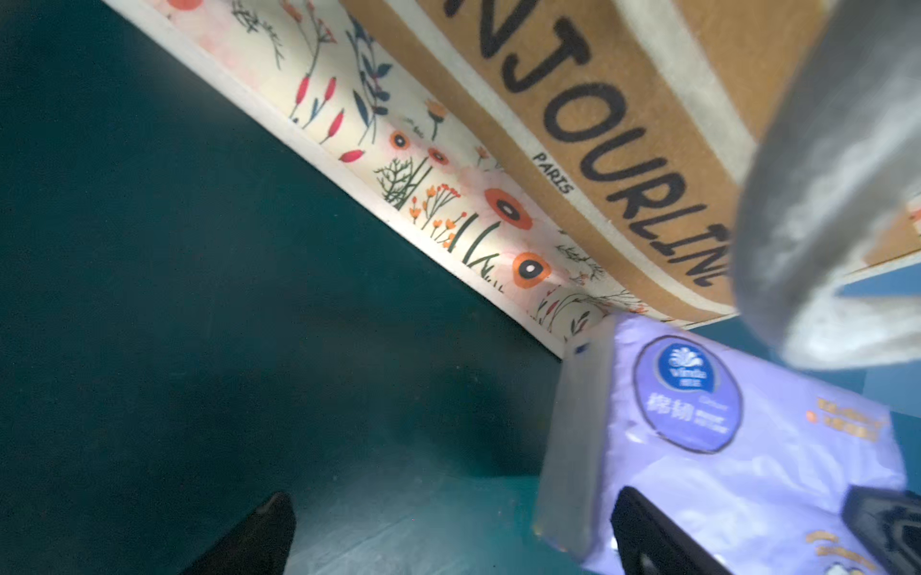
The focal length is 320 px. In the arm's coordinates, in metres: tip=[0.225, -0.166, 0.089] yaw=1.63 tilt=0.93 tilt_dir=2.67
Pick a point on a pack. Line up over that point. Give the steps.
Pack: pixel (722, 448)
Where the gripper would land: (367, 448)
Error right in the image ≈ 0.094 m
Error up in the image ≈ 0.004 m
Image right, in the arm's axes = (cos(yaw), sin(yaw)) = (cos(1.63), sin(1.63)) = (-0.059, 0.998)
Image up, in the arm's axes = (-sin(yaw), cos(yaw)) = (-0.998, -0.059)
Move = error right × image right + error up × image up = 0.094 × (-0.059, 0.998) + 0.004 × (-0.998, -0.059) = (-0.010, 0.094) m
Target = tip + move = (0.225, -0.166) + (-0.010, 0.094) = (0.215, -0.072) m
Distance to move = √((-0.010)² + 0.094²) = 0.095 m
Lined up before moving (within 0.02 m)? 0.095 ≥ 0.02, so no
